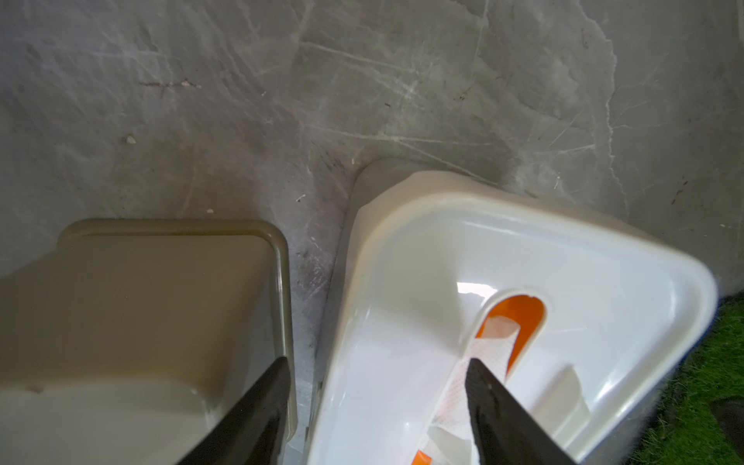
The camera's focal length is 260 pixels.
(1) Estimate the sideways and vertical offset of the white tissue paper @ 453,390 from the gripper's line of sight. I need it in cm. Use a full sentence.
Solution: Lining the jaws up with the white tissue paper @ 453,390 requires a translation of 3.6 cm to the right and 2.7 cm down.
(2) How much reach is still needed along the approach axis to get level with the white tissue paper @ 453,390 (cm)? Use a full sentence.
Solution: The gripper's remaining advance to be level with the white tissue paper @ 453,390 is 1.1 cm.
